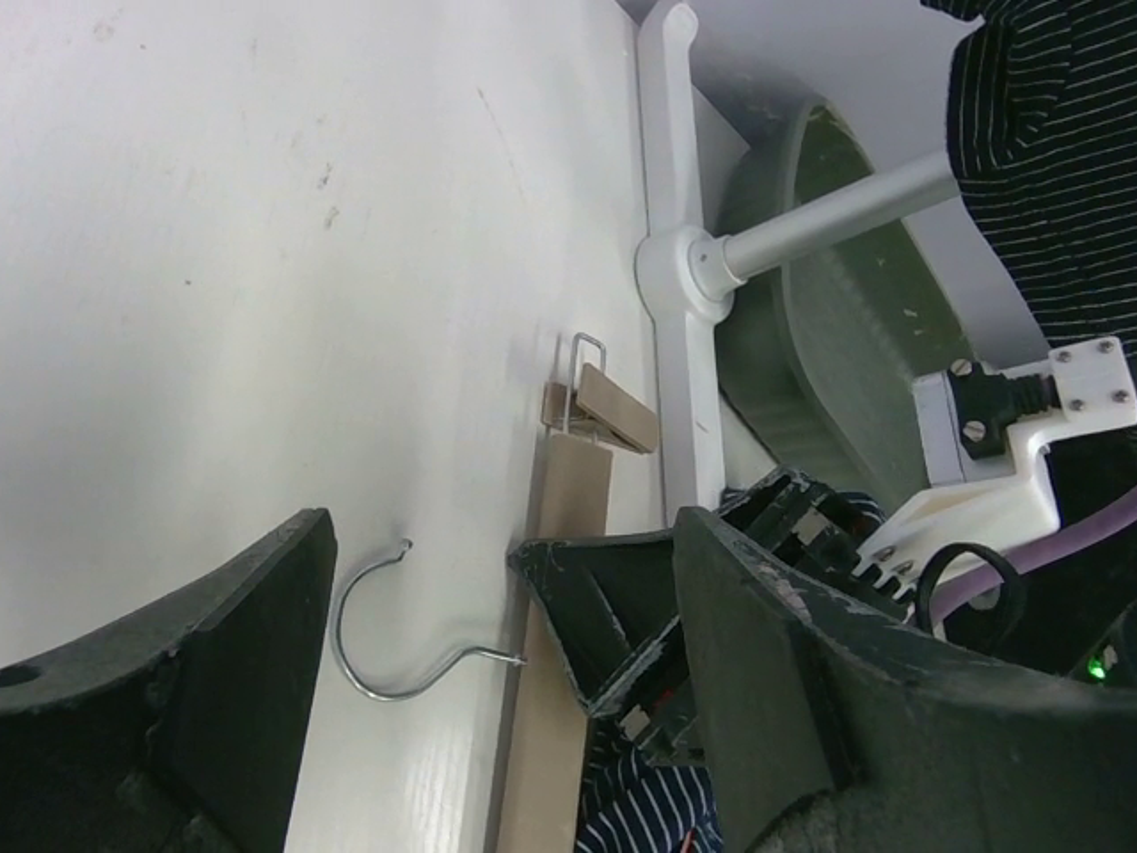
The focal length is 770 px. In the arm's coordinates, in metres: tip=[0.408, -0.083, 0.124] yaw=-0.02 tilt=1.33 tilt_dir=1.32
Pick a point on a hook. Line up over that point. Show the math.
Hook: pixel (443, 670)
Where the gripper would land: (243, 589)
Gap right in the picture ≈ 0.077 m
Gap up in the picture ≈ -0.020 m
Picture right, in the arm's axes = (cos(yaw), sin(yaw)) = (cos(-0.02), sin(-0.02)) = (1.000, -0.020)
Picture up, in the arm's axes = (-sin(yaw), cos(yaw)) = (0.020, 1.000)
Move = gap right * picture right + gap up * picture up = 0.077 * (1.000, -0.020) + (-0.020) * (0.020, 1.000) = (0.077, -0.022) m
Goal = tip + move = (0.408, -0.083) + (0.077, -0.022) = (0.485, -0.105) m
Length of the move = sqrt(0.077^2 + (-0.022)^2) = 0.080 m
Lined up already (within 0.02 m)? 0.080 >= 0.02, so no
